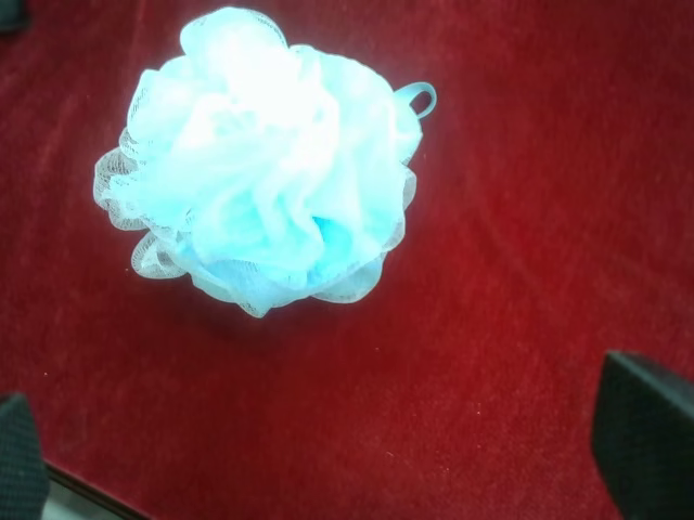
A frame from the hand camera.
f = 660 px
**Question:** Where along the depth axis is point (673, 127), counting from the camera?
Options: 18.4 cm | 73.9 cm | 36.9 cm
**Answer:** 36.9 cm

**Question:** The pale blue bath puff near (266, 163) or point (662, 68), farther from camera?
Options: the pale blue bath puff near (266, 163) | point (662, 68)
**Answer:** point (662, 68)

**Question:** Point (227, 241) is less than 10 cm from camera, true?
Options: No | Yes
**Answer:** No

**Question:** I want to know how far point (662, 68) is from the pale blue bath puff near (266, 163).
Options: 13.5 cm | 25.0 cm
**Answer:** 25.0 cm

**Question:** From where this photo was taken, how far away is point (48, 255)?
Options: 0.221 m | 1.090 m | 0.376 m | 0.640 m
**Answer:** 0.376 m

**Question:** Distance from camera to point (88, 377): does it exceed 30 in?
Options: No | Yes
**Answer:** No

